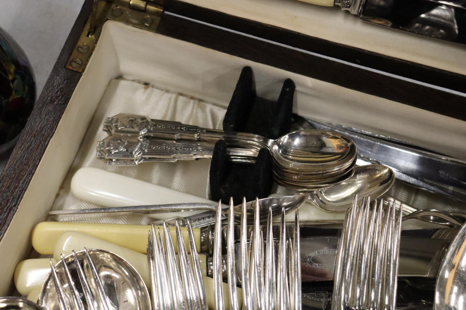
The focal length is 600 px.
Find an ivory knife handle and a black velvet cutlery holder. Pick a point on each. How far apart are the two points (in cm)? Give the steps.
Ivory knife handle: pixel (77, 242), depth ≈ 27.1 cm
Black velvet cutlery holder: pixel (255, 123), depth ≈ 32.6 cm
Gap in the image plane ≈ 10.1 cm
Depth gap = 32.6 - 27.1 = 5.5 cm
Total distance = sqrt(gap in the image plane^2 + depth gap^2) = sqrt(10.1^2 + 5.5^2) = 11.5 cm
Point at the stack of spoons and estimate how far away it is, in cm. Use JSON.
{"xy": [199, 143], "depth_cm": 31.1}
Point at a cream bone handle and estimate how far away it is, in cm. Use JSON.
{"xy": [156, 195], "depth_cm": 30.0}
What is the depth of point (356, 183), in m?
0.307
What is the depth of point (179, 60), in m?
0.326
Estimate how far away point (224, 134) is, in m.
0.309
